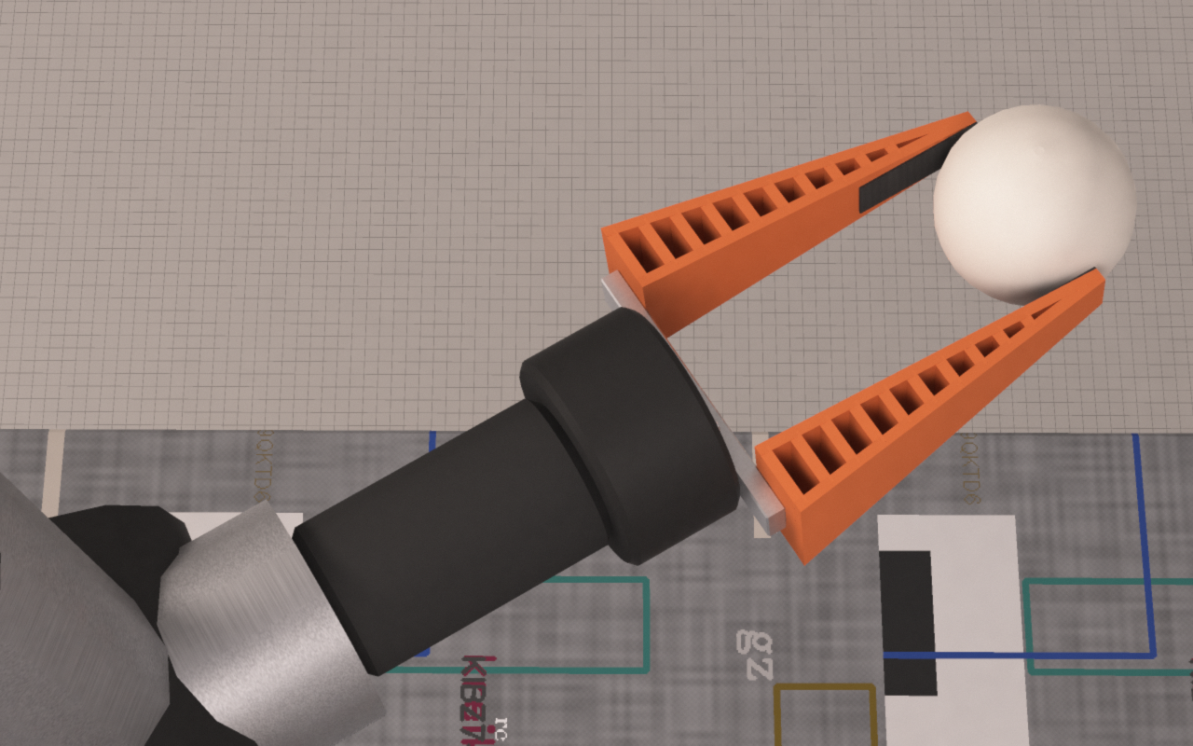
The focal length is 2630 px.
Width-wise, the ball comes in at 5.5 centimeters.
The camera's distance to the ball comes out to 71.4 centimeters.
